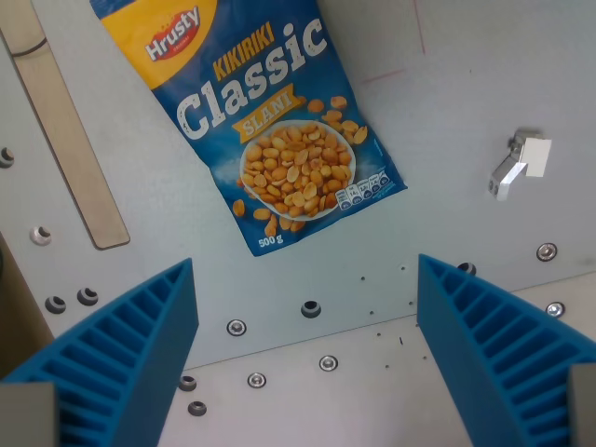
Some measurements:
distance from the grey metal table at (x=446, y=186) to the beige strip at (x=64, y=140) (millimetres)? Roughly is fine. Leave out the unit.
309
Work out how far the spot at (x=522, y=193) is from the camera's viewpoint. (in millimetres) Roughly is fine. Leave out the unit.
472
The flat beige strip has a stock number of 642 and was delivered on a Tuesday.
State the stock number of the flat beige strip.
642
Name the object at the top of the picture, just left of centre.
A bag of peanuts
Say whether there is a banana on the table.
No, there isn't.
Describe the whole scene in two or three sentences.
A blue and yellow bag of peanuts lies on a pale grey surface dotted with bolts and holes. A flat beige strip is to its left, and a small white and silver object is to its right. Two blue and black gripper fingers reach in from the lower corners.
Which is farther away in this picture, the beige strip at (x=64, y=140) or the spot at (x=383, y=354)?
spot at (x=383, y=354)
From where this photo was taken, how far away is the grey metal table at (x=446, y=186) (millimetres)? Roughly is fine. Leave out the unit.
469
